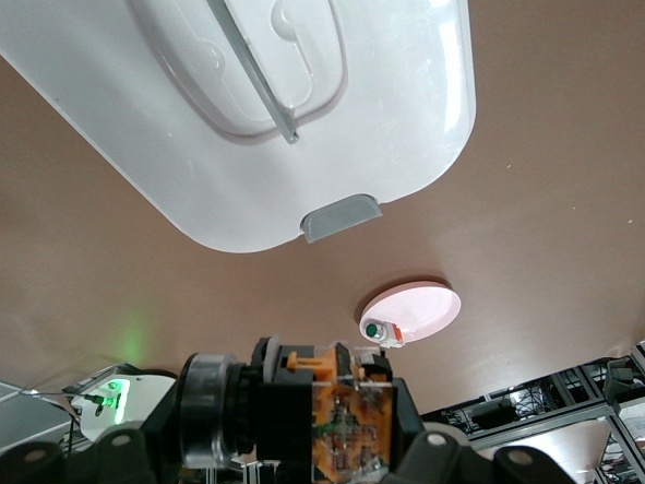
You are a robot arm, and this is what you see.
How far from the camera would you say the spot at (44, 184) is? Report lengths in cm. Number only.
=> 44.8
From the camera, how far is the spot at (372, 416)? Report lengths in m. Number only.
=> 0.126
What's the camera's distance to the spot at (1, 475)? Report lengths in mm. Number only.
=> 94
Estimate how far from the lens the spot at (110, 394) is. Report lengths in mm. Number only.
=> 767
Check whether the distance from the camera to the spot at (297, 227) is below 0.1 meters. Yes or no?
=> No.
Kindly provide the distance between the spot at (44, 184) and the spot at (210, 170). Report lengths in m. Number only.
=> 0.276
